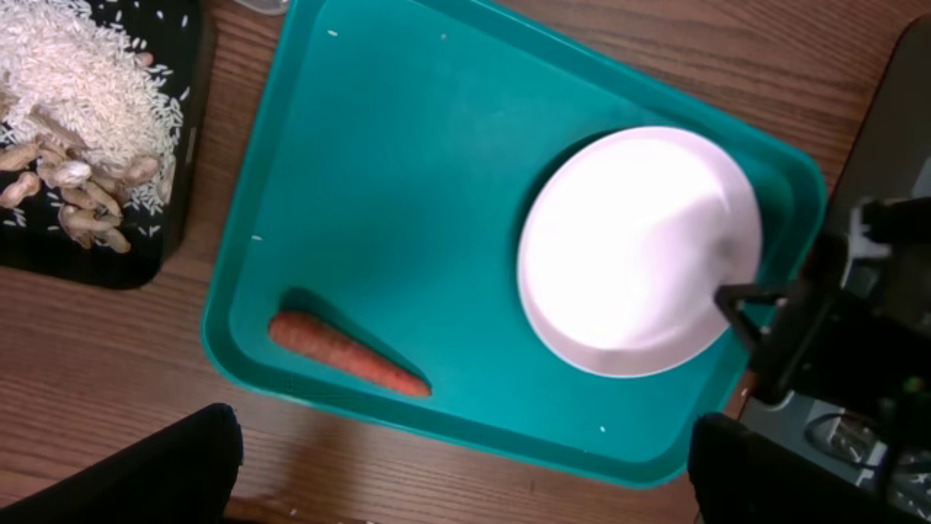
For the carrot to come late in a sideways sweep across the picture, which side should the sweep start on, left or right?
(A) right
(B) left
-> (A)
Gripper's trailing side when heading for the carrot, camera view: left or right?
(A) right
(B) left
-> (A)
